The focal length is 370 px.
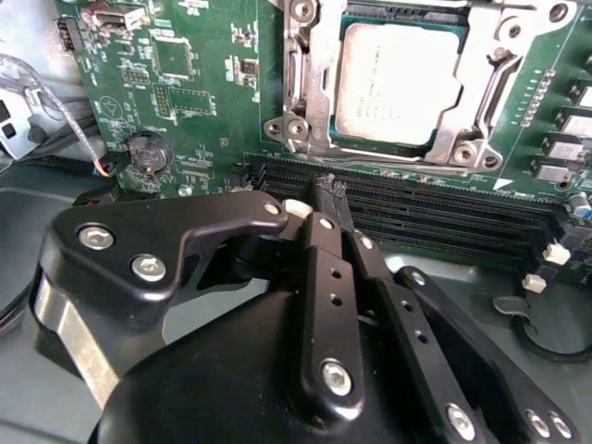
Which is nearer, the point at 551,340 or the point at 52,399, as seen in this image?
the point at 52,399

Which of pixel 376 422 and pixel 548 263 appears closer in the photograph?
pixel 376 422

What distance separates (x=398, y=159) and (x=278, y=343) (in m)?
0.107

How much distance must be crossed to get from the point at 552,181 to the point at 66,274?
16.8 cm

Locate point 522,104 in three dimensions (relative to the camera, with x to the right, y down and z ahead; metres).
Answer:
(0.085, -0.043, 0.135)

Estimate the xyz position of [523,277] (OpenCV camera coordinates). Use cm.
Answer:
(11.0, 2.8, 17.5)

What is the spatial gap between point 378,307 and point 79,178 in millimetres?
223

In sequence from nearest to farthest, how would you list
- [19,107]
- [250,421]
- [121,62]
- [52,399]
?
[250,421], [52,399], [121,62], [19,107]

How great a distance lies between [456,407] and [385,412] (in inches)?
0.51

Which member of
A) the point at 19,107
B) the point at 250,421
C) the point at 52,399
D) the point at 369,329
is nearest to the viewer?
the point at 250,421

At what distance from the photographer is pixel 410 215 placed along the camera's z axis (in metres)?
0.178

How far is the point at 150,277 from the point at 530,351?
0.560 ft

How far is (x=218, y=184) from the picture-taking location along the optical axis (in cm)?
19.7

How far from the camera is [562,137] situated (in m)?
0.136

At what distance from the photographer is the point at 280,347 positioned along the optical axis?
0.239ft

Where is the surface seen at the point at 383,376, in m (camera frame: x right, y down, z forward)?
(0.019, 0.033, 0.077)

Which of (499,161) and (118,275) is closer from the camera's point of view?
(118,275)

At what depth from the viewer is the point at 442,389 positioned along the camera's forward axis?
2.73 inches

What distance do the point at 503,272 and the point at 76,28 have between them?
234mm

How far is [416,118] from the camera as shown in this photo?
14.0 cm

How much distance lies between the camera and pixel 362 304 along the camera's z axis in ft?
0.344

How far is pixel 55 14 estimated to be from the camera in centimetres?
17.0

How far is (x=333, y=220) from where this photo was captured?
0.126 meters
